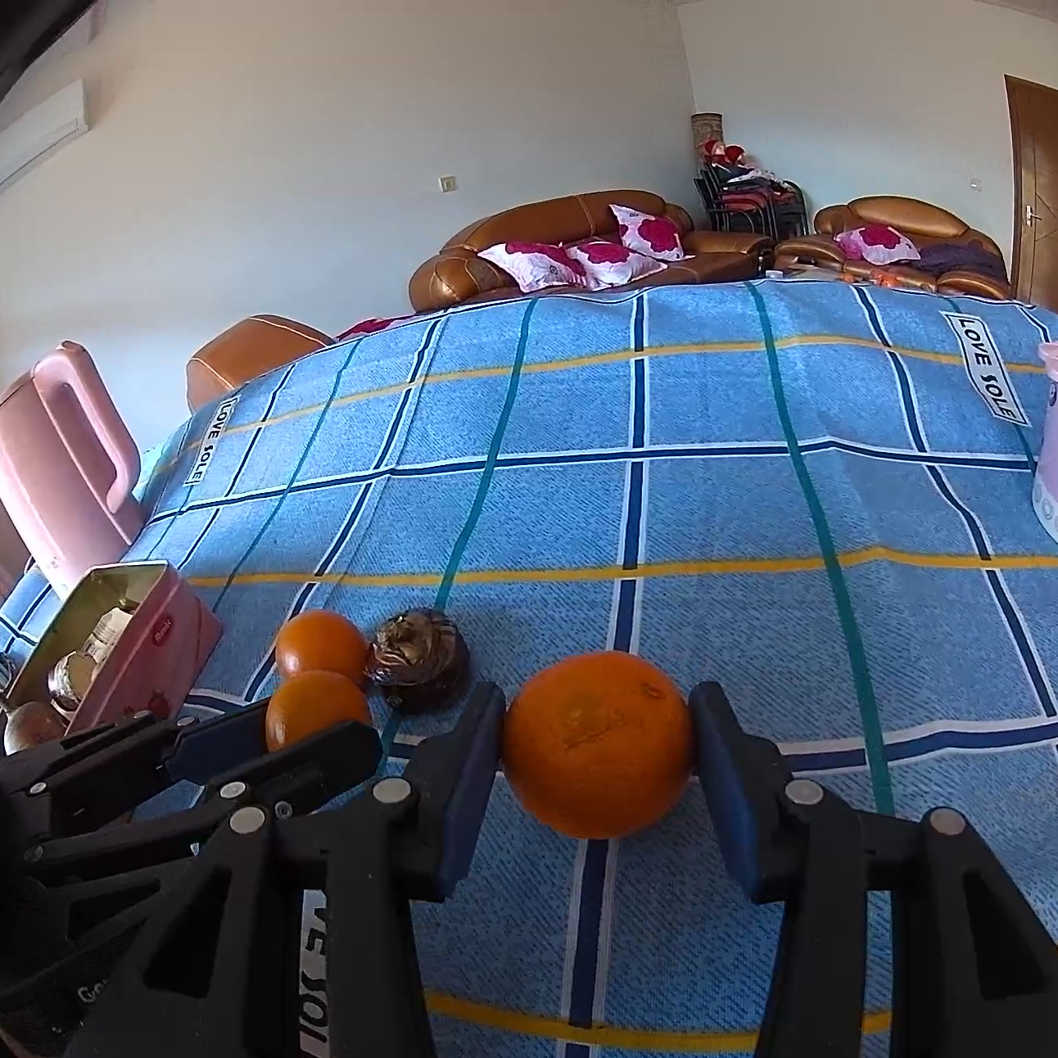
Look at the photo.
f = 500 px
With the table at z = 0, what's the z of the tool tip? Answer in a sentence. The fingertips are 2.2 cm off the table.
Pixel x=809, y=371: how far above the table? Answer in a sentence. Pixel x=809, y=371 is 2.0 cm above the table.
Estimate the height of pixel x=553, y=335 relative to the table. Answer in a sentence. Measured up from the table, pixel x=553, y=335 is at 3.8 cm.
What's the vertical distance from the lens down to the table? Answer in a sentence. The lens's height over the table is 13.7 cm.
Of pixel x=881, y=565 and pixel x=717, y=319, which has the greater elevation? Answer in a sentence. The one that's higher is pixel x=717, y=319.
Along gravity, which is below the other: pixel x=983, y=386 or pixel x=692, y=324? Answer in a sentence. The one that's lower is pixel x=983, y=386.
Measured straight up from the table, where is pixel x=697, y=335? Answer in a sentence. Pixel x=697, y=335 is 3.3 cm above the table.
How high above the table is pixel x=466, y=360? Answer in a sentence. Pixel x=466, y=360 is 3.4 cm above the table.
